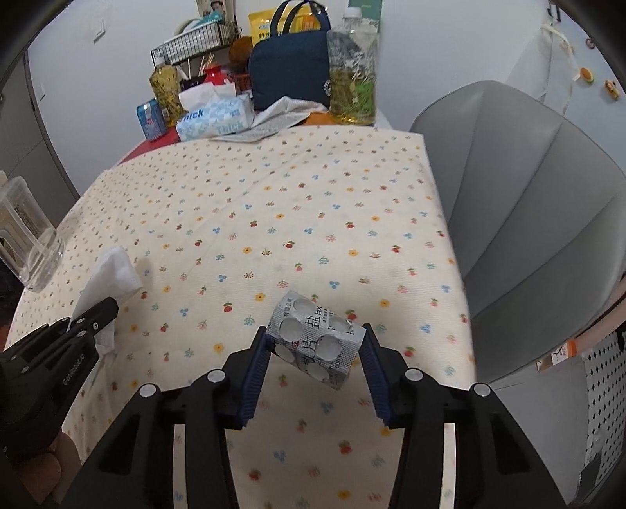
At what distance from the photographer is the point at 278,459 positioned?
0.354 ft

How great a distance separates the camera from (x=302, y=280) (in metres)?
0.18

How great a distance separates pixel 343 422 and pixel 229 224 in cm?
19.6

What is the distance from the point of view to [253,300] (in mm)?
174

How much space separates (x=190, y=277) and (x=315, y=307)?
129 millimetres

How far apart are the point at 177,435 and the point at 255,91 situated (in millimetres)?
564

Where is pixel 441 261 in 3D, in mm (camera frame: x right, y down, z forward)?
(111, -6, 187)

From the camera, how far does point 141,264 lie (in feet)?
0.67

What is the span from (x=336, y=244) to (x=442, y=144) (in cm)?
35.9

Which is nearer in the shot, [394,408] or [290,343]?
[394,408]

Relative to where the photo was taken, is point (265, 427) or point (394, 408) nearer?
point (394, 408)

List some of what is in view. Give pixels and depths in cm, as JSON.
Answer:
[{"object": "floral tabletop", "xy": [273, 195], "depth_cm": 24.8}]

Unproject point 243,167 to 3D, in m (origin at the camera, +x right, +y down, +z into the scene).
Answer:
(-0.093, -0.135, 0.293)

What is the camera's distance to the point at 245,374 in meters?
0.08

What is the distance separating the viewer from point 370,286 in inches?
6.93

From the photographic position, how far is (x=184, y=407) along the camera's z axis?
63mm

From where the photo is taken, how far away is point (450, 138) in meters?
0.35

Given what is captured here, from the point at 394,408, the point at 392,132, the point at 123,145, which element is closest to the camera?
the point at 394,408
